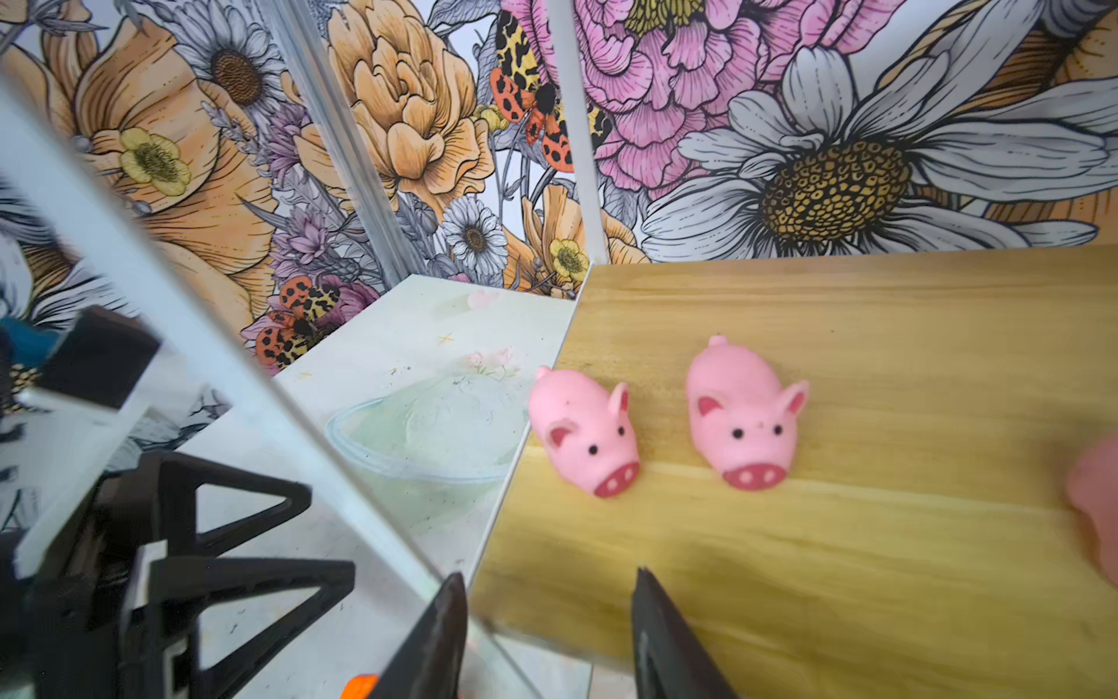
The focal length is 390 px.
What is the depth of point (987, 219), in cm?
29.6
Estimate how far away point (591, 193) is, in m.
0.220
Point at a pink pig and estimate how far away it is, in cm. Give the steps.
Position in the image: (743, 411)
Edges: (712, 466), (769, 365)
Span in the image = √((769 − 712)² + (466 − 365)²) = 116 px
True span ≈ 3.6 cm
Depth = focal length × true span / span in the image = 390 × 3.6 / 116 = 12.1 cm
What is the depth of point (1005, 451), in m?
0.119
